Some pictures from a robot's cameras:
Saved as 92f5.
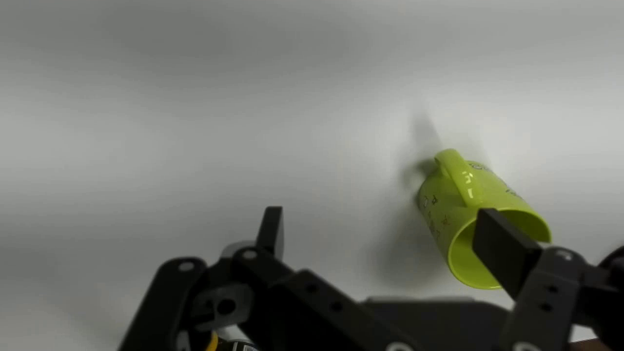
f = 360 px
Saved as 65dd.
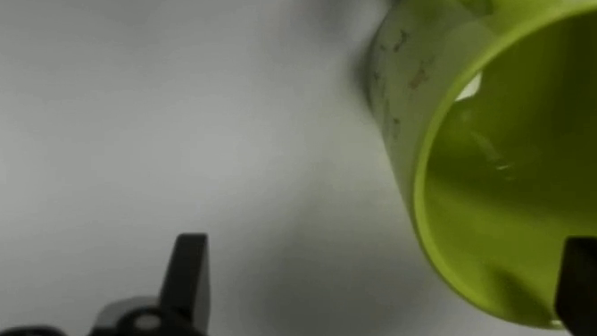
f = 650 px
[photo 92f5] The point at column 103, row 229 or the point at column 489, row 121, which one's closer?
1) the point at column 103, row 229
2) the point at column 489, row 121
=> 2
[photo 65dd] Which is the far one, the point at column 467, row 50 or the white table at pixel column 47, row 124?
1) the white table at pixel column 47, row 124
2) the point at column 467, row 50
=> 1
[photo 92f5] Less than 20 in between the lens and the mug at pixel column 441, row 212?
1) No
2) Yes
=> 2
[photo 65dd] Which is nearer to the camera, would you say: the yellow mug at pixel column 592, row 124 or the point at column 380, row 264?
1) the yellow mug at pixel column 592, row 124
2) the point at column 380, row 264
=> 1
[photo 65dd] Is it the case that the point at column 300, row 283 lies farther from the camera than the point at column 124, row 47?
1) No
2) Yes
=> 2
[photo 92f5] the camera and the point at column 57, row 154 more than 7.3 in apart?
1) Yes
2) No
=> 1
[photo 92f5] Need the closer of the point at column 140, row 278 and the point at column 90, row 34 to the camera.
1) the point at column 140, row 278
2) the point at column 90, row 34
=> 2
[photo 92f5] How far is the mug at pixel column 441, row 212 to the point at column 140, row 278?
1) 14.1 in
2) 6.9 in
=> 1
